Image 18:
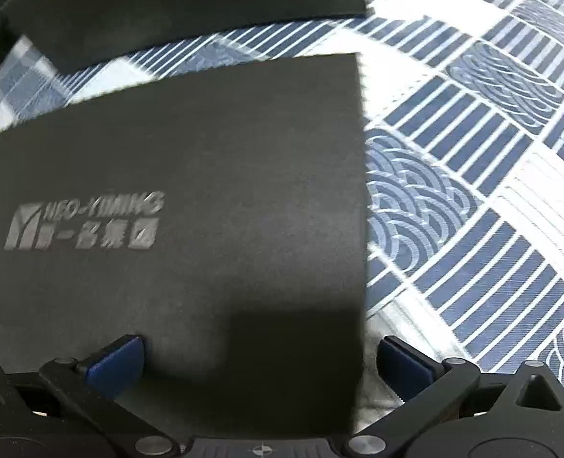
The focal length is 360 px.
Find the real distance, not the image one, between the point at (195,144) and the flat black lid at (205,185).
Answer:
24 millimeters
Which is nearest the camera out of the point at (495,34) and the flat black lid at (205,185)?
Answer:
the flat black lid at (205,185)
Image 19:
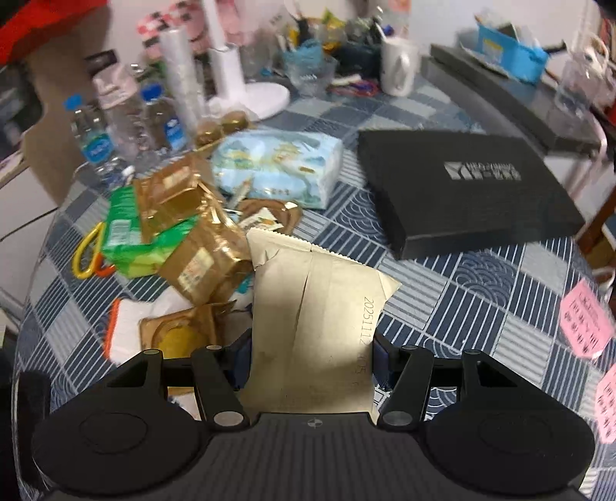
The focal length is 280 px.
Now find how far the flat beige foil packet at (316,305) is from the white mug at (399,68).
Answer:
550 millimeters
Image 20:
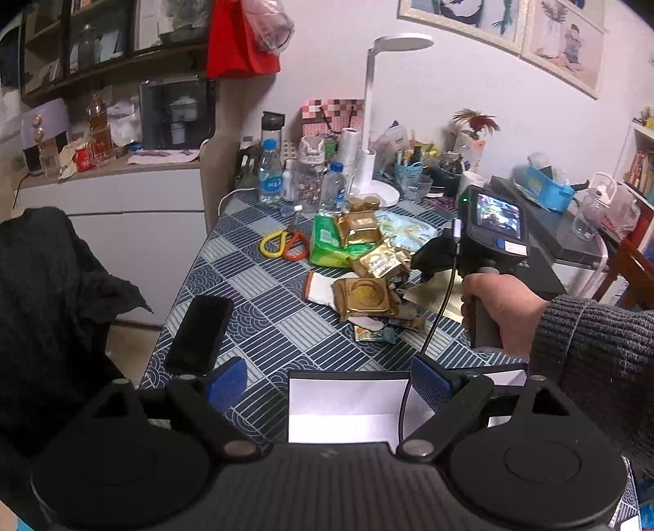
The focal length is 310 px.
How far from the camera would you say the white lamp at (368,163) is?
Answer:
857 millimeters
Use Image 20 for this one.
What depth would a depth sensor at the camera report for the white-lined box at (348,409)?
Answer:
368 millimeters
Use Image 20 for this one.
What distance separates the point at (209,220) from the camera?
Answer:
880 millimeters
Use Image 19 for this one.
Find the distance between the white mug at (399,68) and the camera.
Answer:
455 millimeters
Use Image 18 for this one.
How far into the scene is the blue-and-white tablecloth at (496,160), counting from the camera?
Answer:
187 millimeters
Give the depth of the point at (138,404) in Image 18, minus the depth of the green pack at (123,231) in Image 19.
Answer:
-134 millimeters
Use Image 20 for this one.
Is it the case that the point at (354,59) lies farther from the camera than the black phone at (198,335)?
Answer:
yep
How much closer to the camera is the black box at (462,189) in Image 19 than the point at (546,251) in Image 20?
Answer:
488 millimeters
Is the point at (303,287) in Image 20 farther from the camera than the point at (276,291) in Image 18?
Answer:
yep
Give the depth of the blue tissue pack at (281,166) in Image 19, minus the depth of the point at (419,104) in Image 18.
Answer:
106 millimeters
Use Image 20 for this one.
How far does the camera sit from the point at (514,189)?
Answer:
1015 millimeters
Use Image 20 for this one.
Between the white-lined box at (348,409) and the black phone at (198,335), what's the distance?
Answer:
257 millimeters
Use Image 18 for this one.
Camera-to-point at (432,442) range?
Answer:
51 millimeters
